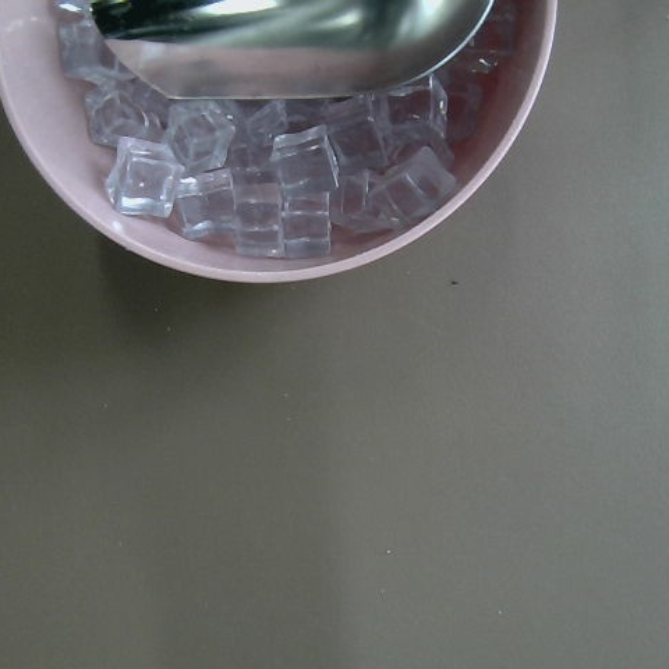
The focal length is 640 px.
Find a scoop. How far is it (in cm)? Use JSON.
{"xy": [254, 49], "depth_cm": 22.8}
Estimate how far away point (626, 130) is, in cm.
31.1
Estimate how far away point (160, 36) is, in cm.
23.5
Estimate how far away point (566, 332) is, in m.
0.311
